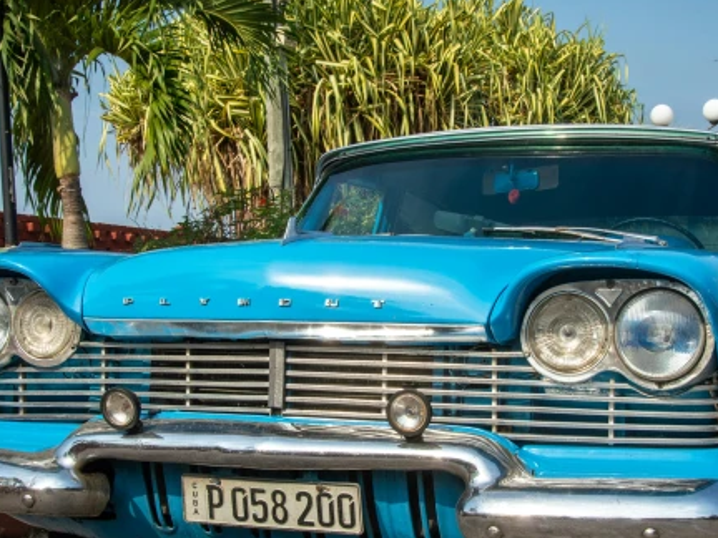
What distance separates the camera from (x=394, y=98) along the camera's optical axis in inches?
606

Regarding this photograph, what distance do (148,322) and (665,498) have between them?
4.29 ft

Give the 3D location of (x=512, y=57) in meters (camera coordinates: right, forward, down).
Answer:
(1.99, 17.19, -2.74)

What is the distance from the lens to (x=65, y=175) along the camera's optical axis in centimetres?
882

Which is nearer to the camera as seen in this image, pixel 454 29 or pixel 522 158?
pixel 522 158

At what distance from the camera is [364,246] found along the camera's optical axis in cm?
318

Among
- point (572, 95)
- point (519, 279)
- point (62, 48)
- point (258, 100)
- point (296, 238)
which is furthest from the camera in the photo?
point (572, 95)

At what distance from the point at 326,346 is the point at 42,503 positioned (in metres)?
0.78

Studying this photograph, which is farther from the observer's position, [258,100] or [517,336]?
[258,100]

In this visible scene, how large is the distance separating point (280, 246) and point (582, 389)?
864 mm

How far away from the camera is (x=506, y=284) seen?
9.56 ft

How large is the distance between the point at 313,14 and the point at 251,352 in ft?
41.5

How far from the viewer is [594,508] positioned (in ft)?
8.89

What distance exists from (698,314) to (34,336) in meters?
1.70

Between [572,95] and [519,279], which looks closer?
[519,279]

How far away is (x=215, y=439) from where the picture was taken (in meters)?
3.02

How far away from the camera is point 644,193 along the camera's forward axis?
12.8ft

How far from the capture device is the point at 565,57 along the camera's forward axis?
59.1 feet

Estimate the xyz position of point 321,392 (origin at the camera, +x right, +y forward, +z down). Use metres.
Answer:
(-0.09, 3.08, 0.29)

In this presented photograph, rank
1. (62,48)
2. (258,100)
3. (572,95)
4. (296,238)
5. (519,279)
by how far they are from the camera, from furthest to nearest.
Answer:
(572,95) > (258,100) > (62,48) > (296,238) > (519,279)

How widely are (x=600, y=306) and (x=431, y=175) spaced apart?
1390 millimetres

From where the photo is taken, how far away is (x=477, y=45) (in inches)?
658

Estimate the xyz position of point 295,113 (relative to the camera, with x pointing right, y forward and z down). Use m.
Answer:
(-0.73, 15.21, -1.77)
